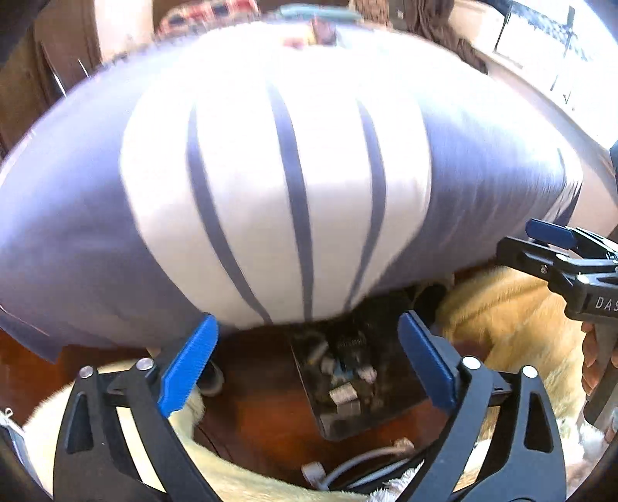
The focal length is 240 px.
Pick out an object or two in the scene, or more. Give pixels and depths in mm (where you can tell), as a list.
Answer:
- wooden floor (263, 417): 419 mm
- dark trash bin (390, 413)

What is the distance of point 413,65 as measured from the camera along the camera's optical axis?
20.4cm

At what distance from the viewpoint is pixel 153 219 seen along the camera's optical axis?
0.384 feet

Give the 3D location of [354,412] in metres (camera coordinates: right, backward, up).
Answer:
(0.095, -0.415, -0.349)

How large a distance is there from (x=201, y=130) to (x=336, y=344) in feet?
1.607

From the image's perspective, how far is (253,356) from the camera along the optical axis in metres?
0.491

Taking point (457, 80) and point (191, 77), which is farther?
point (457, 80)

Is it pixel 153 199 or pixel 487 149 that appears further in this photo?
pixel 487 149

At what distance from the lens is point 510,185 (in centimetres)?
17.7

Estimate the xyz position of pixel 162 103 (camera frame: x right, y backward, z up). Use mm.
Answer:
(-109, -127, 108)

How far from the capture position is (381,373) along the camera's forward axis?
1.524 ft

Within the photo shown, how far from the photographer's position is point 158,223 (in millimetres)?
119

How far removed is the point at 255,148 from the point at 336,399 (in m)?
0.494

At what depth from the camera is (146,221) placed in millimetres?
116

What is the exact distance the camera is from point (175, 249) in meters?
0.132

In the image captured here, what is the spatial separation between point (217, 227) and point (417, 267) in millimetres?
224

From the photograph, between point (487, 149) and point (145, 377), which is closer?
point (145, 377)

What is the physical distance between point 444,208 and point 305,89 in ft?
0.456
